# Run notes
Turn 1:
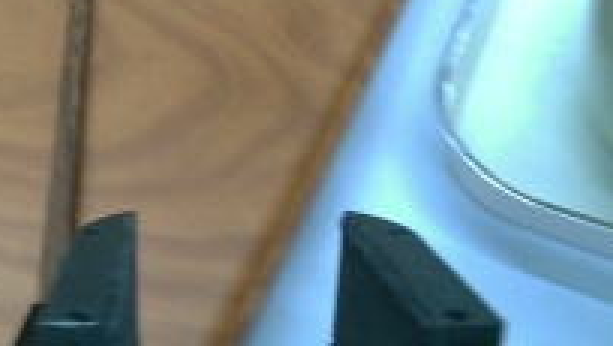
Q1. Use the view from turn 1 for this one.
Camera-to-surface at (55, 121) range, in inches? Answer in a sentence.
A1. The surface at (55, 121) sits about 6.7 in away.

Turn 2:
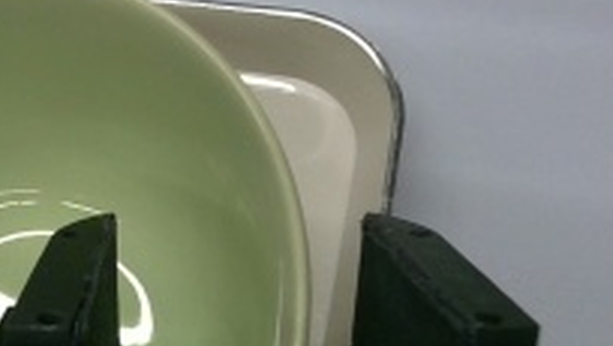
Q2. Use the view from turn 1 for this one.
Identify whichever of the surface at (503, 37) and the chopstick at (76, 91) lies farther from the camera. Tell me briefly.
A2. Farther: the surface at (503, 37)

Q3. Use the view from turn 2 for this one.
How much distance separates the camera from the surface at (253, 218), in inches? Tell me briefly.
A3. Maybe 4.0 in.

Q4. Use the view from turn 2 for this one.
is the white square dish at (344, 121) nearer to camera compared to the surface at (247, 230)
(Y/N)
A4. N

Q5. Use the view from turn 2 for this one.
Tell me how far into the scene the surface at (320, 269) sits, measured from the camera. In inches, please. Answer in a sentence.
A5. It's roughly 6.1 in from the lens.

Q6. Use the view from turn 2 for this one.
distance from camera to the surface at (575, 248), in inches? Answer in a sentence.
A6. It's 6.3 in away.

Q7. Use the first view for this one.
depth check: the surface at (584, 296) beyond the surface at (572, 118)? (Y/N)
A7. N

